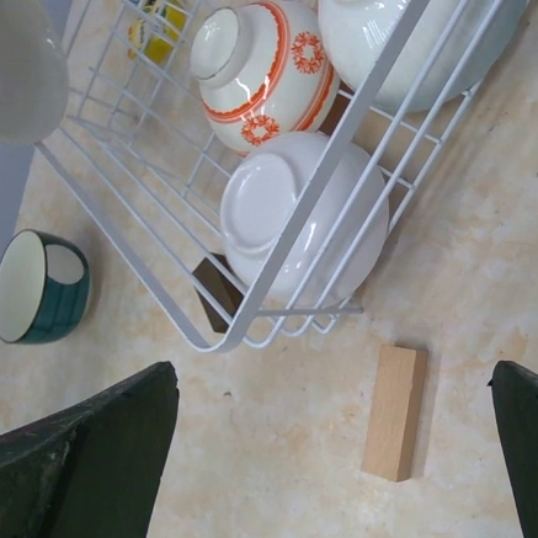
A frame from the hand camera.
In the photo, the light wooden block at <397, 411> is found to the right of the gripper.
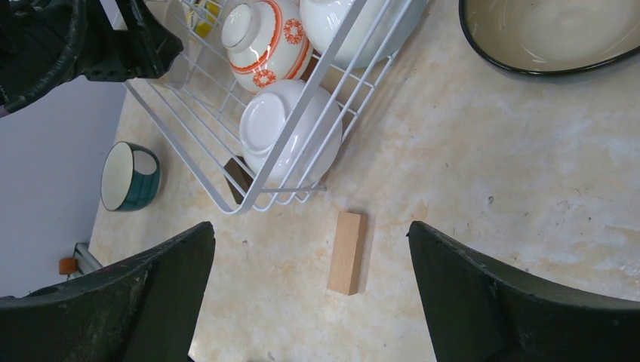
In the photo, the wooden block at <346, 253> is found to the right of the gripper.
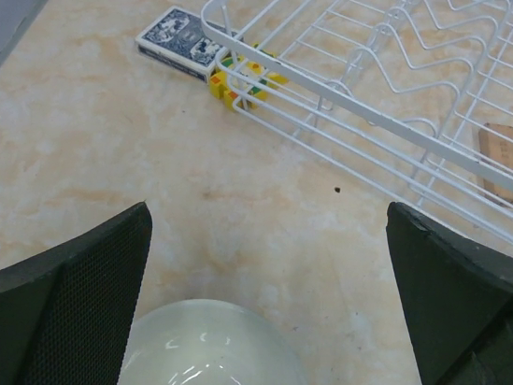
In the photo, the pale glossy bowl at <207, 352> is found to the left of the gripper.
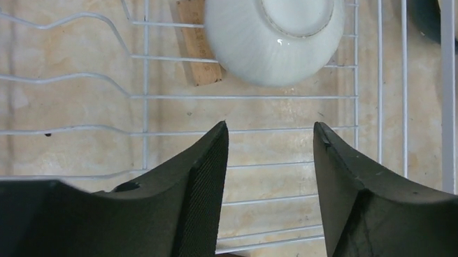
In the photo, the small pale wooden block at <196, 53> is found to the left of the gripper.
